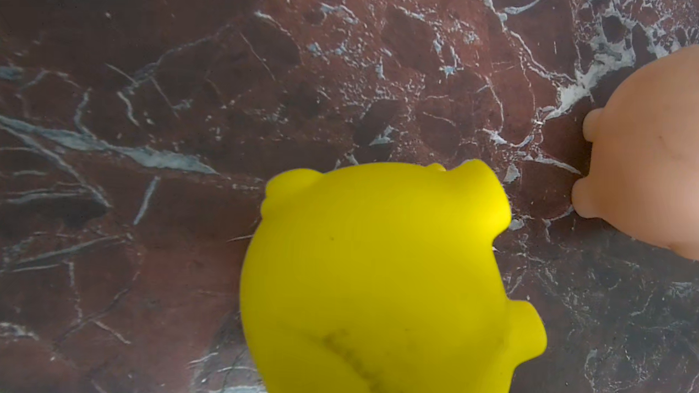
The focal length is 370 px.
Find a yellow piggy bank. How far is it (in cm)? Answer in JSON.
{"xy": [377, 311], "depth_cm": 11.2}
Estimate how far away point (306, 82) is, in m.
0.193
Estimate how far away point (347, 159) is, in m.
0.201
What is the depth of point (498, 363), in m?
0.120
